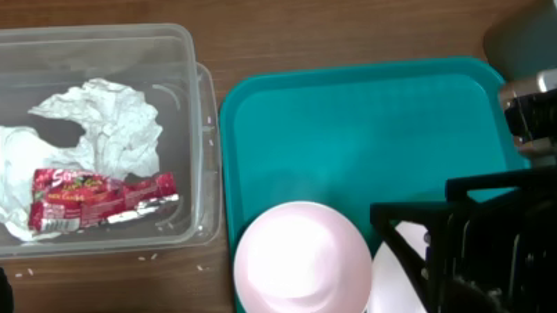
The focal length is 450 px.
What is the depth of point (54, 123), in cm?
46.1
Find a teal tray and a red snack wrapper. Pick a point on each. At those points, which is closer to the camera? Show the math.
Teal tray: at (347, 137), depth ≈ 46.6 cm
Red snack wrapper: at (82, 200), depth ≈ 42.2 cm
Compare the depths: 42.2 < 46.6
Answer: red snack wrapper
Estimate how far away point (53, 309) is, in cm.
42.7
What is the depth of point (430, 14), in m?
0.51
